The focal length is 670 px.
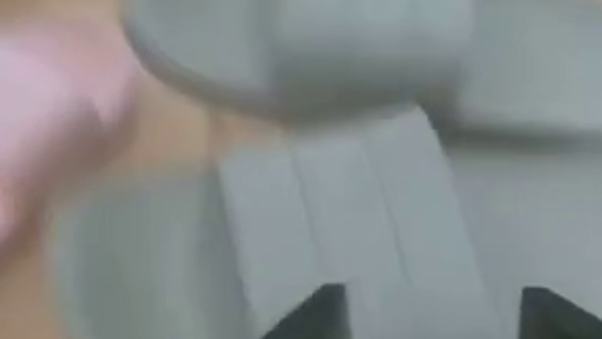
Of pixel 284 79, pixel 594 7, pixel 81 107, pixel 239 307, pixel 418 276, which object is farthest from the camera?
pixel 81 107

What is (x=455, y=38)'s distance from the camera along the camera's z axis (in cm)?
24.2

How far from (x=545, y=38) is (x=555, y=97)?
0.100 ft

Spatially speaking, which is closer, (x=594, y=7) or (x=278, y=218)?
(x=278, y=218)

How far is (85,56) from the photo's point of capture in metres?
0.401

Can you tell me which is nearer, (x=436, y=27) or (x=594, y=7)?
(x=436, y=27)

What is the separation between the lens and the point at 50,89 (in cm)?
37.1

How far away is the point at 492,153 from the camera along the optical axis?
26.5 centimetres

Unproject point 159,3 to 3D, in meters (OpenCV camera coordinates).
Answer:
(-0.052, -0.062, 0.260)

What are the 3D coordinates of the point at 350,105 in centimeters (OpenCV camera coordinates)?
(2.0, -2.4, 25.7)

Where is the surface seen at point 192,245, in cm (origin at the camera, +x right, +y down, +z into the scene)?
(-3.6, 2.6, 22.7)

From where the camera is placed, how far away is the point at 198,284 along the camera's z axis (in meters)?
0.222

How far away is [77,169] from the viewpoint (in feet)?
1.285

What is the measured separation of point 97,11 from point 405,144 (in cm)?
30.7

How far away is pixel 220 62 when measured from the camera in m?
0.256

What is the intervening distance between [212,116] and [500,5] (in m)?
0.212

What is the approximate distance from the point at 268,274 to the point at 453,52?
0.104m

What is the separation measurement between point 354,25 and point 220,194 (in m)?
0.078

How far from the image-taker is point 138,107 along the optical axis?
436 mm

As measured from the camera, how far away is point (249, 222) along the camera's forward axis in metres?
0.235

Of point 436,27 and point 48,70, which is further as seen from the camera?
point 48,70

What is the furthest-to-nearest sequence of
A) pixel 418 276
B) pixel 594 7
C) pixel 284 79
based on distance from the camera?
pixel 594 7, pixel 284 79, pixel 418 276

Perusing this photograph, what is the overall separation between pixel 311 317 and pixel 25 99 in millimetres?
311
